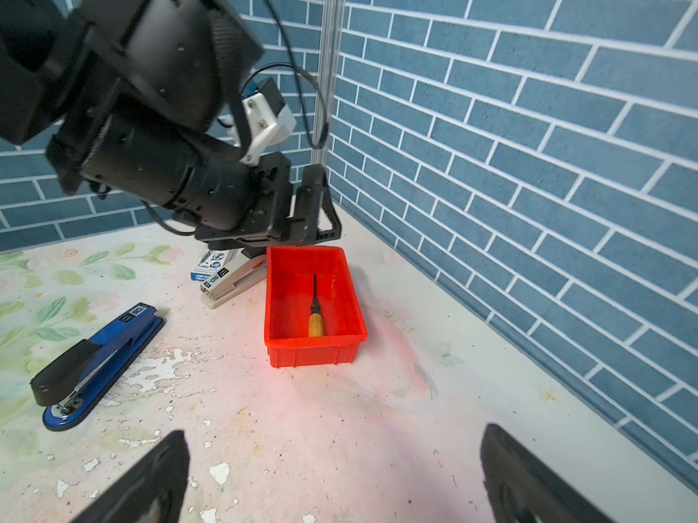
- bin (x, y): (312, 354)
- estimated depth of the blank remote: blank remote not found
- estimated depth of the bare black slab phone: not visible
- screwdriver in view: yes
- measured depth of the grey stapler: 46.6 cm
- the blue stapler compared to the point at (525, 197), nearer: the blue stapler
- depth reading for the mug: no mug visible
